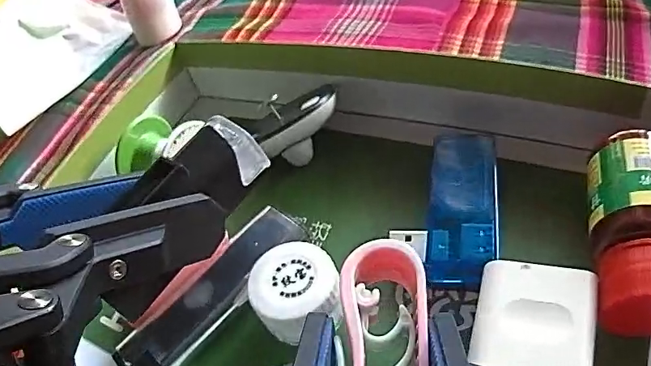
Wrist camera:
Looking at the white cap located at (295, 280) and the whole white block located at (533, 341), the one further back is the white cap.
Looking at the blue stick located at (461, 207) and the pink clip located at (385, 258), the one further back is the blue stick.
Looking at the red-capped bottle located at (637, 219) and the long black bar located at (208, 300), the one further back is the long black bar.
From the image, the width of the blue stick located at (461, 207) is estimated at 2.2 cm.
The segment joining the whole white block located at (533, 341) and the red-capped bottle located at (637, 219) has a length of 4.3 cm.
